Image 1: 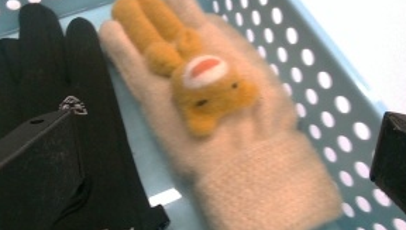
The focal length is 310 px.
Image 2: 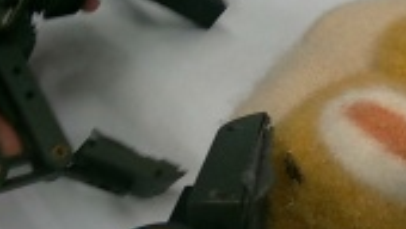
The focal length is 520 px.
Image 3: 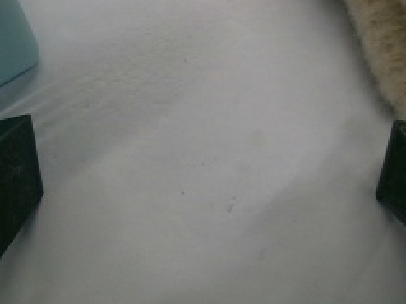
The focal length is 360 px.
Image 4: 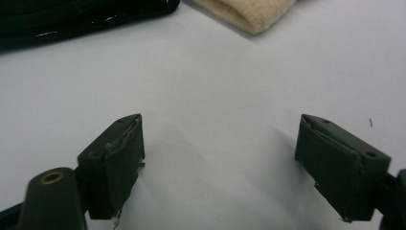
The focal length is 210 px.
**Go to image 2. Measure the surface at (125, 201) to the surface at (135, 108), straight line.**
5.0 cm

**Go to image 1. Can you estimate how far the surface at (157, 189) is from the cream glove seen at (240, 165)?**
6.1 cm

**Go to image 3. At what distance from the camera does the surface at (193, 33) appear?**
12.0 cm

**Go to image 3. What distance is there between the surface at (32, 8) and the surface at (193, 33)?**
5.7 cm

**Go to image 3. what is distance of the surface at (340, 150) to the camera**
10.6 cm

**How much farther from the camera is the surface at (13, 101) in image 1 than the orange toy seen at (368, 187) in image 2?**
10.0 cm

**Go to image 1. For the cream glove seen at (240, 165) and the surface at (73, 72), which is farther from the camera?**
the surface at (73, 72)

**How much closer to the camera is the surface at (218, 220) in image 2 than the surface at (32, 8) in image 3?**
5.0 cm

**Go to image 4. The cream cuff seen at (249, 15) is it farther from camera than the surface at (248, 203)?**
yep

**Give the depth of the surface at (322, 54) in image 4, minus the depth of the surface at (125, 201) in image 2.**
-9.6 cm

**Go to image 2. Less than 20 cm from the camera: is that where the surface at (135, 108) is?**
nope

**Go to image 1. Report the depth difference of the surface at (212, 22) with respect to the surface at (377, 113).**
7.6 cm

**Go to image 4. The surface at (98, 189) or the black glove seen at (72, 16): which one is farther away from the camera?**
the black glove seen at (72, 16)

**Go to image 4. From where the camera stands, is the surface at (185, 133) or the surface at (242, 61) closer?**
the surface at (185, 133)

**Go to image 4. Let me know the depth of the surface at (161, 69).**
13.1 cm

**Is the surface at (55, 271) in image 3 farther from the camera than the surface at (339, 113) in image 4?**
nope

